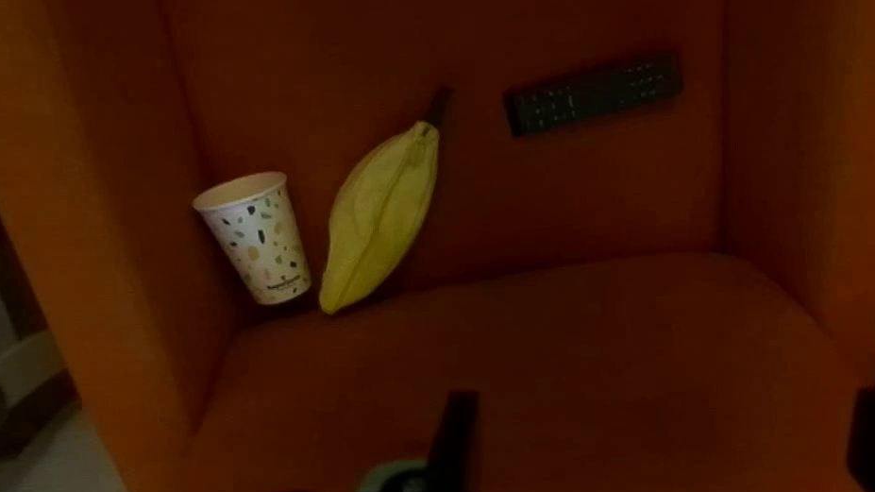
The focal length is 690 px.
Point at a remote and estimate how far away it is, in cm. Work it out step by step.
Pixel: (594, 93)
Endpoints: (508, 115), (679, 71)
Apparent size = √((679 - 508)² + (115 - 71)²) = 177 px
Actual size ≈ 18.2 cm
Depth = focal length × actual size / apparent size = 690 × 18.2 / 177 = 70.9 cm
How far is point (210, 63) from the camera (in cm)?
66.9
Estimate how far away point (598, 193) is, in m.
0.77
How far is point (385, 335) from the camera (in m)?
0.68
